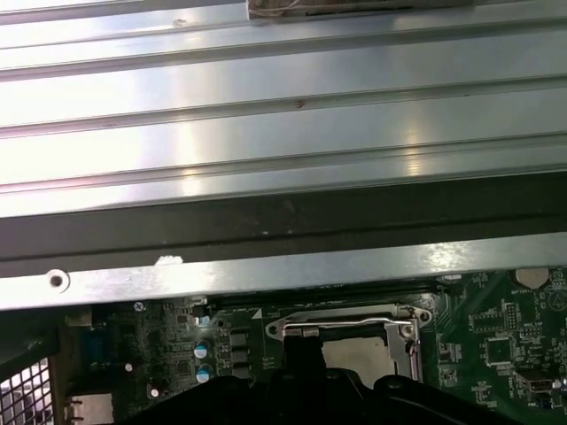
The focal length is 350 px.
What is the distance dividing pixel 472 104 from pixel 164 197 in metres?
0.227

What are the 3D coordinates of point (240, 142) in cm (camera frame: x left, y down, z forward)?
(2.9, -5.2, 24.7)

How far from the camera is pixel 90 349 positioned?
8.24 inches

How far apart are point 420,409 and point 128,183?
0.734 feet

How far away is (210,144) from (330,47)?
10.8 cm

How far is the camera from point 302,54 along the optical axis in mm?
246

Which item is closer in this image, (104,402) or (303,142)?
(104,402)

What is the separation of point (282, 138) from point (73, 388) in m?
0.198

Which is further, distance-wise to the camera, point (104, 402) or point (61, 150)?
point (61, 150)

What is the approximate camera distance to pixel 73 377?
0.198 meters

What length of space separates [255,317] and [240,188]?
88 millimetres

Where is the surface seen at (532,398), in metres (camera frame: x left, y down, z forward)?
(-0.156, 0.114, 0.217)

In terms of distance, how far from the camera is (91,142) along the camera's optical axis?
24.5cm

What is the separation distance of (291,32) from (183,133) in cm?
10.3

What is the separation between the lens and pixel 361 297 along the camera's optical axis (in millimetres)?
216

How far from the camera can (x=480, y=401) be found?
21.7cm

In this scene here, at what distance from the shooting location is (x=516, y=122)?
24.5 centimetres

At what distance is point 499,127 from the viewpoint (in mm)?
245

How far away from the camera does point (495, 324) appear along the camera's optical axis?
217 millimetres

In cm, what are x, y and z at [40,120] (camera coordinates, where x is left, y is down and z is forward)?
(16.9, -6.7, 24.4)

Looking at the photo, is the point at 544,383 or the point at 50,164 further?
the point at 50,164
